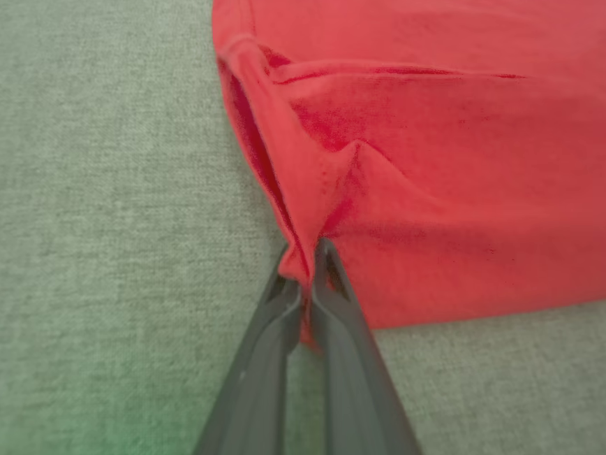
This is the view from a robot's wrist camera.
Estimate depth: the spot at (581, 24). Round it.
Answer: 17 cm
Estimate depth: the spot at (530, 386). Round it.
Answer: 9 cm
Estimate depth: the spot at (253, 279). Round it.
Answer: 9 cm
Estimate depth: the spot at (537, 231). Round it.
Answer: 10 cm
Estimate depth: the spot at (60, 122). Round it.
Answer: 11 cm
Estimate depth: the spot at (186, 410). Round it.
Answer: 8 cm
